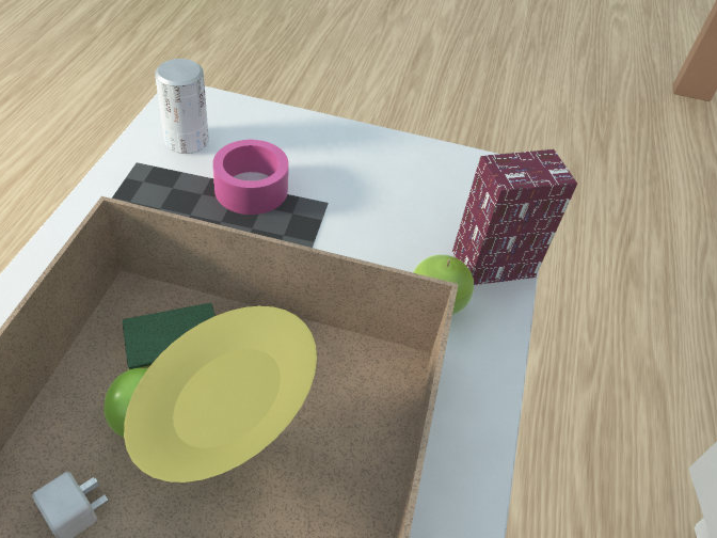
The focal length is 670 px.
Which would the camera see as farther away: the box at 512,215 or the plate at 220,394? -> That's the box.
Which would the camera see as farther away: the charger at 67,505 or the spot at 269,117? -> That's the spot at 269,117.
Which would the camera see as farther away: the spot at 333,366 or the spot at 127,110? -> That's the spot at 127,110.
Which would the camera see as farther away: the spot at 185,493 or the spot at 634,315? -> That's the spot at 634,315.
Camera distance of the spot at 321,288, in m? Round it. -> It's about 0.74m away.
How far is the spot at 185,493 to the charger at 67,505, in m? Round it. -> It comes to 0.11m.
